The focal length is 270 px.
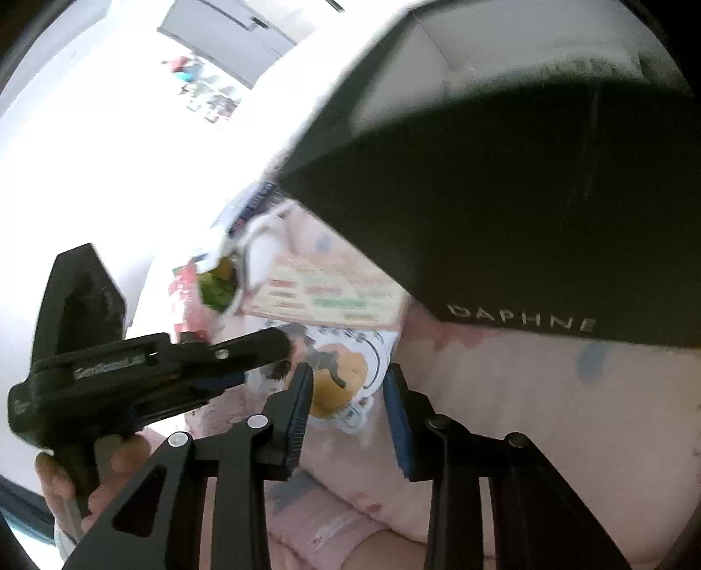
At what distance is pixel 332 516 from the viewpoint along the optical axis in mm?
111

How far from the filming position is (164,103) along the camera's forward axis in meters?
1.468

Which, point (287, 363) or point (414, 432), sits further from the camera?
point (287, 363)

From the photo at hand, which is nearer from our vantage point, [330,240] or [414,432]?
[414,432]

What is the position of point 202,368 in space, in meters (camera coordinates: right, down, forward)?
(-0.070, 0.033, 0.116)

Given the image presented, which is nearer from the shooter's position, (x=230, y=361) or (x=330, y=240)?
(x=230, y=361)

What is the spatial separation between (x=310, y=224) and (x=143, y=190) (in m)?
2.214

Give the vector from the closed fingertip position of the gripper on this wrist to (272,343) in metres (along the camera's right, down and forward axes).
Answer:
(-0.041, -0.013, 0.013)

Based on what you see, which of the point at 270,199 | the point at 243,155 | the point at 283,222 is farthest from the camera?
the point at 243,155

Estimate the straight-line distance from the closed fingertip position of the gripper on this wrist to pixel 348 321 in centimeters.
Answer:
2.6

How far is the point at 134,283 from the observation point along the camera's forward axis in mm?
1591

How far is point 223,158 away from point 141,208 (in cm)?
167.6

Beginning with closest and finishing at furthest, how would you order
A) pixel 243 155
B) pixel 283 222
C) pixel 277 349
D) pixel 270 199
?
pixel 277 349 < pixel 283 222 < pixel 270 199 < pixel 243 155

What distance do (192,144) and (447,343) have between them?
2533 millimetres

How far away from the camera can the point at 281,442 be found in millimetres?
71

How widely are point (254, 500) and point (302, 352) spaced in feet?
0.326

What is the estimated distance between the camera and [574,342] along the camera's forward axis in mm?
70

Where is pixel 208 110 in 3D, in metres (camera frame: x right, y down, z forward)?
(-1.233, -1.703, 1.750)

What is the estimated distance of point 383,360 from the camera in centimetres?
11.6

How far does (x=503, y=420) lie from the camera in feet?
0.259

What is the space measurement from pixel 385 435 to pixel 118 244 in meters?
2.235

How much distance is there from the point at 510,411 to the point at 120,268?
226.1cm

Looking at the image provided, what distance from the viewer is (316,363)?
137 mm

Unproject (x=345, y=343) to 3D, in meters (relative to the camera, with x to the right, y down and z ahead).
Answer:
(0.000, 0.021, 0.129)

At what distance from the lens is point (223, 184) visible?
16.25 inches

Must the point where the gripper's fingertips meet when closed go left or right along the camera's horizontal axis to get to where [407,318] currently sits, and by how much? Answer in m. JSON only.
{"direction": "right", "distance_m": 0.026}

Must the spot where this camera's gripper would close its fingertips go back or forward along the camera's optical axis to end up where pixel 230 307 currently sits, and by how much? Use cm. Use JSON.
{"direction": "forward", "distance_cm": 10.2}
